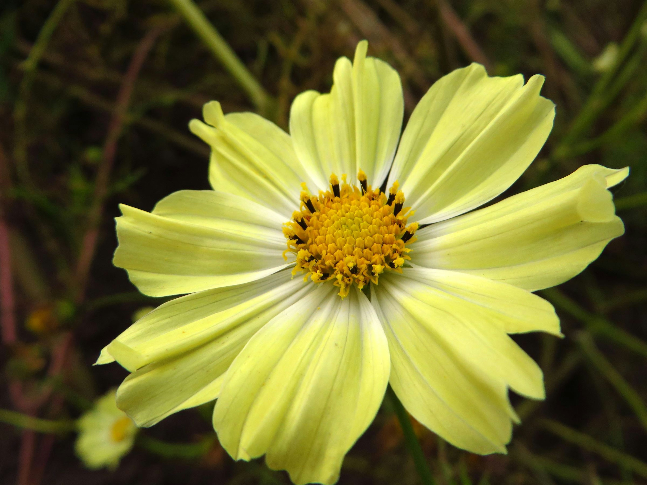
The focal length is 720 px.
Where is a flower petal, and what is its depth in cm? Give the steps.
Position in the image: (528, 233)
Opposite edges: (414, 264), (614, 209)
Size in pixels = √((614 - 414)² + (264 - 209)²) = 207 px
Physical size ≈ 2.3 cm
Distance from the camera = focal length · physical size / size in pixels = 720 · 2.3 / 207 = 8.0 cm
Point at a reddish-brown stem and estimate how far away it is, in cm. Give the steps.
Position in the image: (110, 160)
Opposite edges: (77, 302), (153, 28)
Size in pixels = √((153 - 77)² + (302 - 28)²) = 284 px
Physical size ≈ 5.1 cm
Distance from the camera = focal length · physical size / size in pixels = 720 · 5.1 / 284 = 12.9 cm
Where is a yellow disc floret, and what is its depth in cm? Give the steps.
Position in the image: (349, 233)
Opposite edges: (287, 245), (416, 223)
Size in pixels = √((416 - 287)² + (245 - 223)²) = 131 px
Physical size ≈ 1.7 cm
Distance from the camera = focal length · physical size / size in pixels = 720 · 1.7 / 131 = 9.3 cm
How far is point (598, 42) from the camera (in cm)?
15.0
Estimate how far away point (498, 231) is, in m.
0.08
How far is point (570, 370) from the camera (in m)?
0.14
